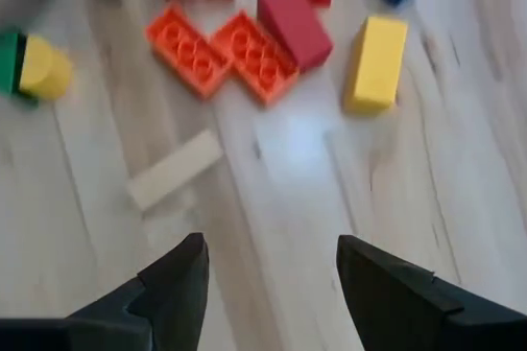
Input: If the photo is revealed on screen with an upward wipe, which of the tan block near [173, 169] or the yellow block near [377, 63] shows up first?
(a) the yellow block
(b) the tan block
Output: (b)
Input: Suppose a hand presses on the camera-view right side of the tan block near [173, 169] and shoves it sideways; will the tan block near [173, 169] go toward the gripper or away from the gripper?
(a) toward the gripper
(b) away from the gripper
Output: (b)
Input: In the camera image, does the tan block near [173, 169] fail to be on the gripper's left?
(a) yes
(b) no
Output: (b)
